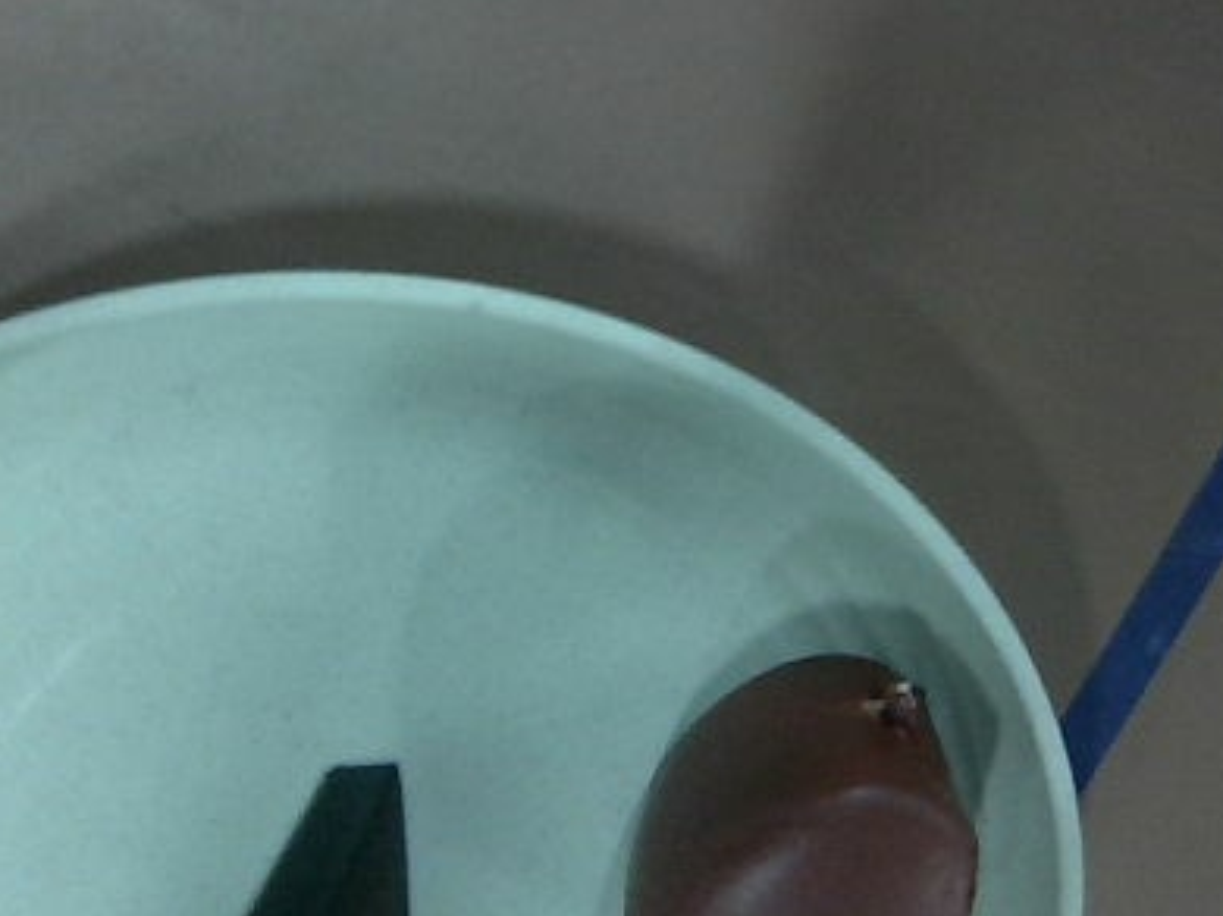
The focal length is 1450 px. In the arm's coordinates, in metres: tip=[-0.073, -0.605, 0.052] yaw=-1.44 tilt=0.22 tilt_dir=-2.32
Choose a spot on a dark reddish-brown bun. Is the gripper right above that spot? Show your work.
Dark reddish-brown bun: pixel (804, 864)
Going straight down, the gripper lands at: (768, 596)
Gap right in the image ~ -0.001 m
Gap up in the image ~ -0.018 m
Image right, in the arm's axes = (cos(yaw), sin(yaw)) = (cos(-1.44), sin(-1.44)) = (0.130, -0.991)
Image up, in the arm's axes = (-sin(yaw), cos(yaw)) = (0.991, 0.130)
Move = gap right * image right + gap up * image up = -0.001 * (0.130, -0.991) + (-0.018) * (0.991, 0.130) = (-0.018, -0.001) m
Goal = tip + move = (-0.073, -0.605) + (-0.018, -0.001) = (-0.091, -0.606) m
Length of the move = sqrt((-0.018)**2 + (-0.001)**2) = 0.018 m
Lined up (within 0.02 m)? 0.018 < 0.02, so yes
